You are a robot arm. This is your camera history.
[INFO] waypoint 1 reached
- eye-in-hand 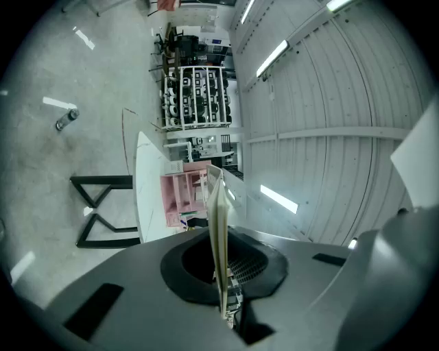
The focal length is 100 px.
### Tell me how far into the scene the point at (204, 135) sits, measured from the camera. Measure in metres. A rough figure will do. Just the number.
3.3

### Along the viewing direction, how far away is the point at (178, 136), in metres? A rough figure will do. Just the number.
3.1

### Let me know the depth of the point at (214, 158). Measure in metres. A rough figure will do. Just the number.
5.2

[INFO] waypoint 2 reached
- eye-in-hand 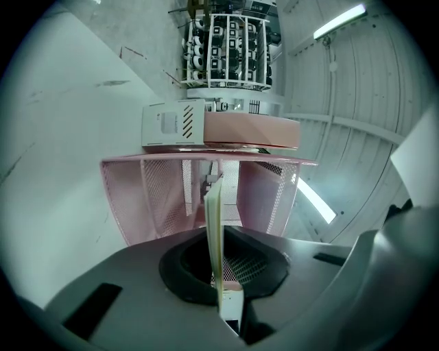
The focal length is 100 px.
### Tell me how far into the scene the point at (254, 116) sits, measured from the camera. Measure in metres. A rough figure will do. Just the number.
0.2

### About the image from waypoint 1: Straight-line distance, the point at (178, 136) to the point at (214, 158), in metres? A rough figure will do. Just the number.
2.4

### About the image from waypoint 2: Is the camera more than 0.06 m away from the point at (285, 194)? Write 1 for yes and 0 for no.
1

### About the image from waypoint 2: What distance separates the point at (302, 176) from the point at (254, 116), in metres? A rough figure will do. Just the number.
2.7

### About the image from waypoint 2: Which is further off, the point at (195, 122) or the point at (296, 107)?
point at (296, 107)

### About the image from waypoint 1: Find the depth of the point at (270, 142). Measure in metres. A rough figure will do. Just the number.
2.6

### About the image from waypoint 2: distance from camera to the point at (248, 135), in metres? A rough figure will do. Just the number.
0.2

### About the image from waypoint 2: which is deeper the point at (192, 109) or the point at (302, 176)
point at (302, 176)

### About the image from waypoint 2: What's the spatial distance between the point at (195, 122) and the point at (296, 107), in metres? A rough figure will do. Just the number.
3.3

